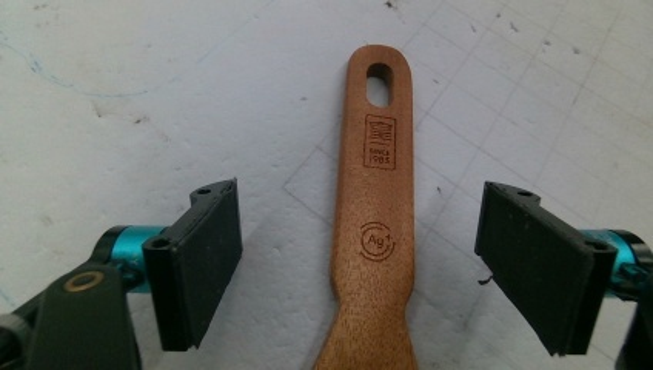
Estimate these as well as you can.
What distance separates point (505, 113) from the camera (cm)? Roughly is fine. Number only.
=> 13
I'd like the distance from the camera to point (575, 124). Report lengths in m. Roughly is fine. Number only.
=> 0.13
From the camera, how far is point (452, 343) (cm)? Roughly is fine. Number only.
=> 10
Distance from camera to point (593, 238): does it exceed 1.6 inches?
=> Yes.
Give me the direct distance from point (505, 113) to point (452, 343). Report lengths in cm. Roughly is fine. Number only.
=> 9
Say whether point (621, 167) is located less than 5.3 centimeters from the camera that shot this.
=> No.
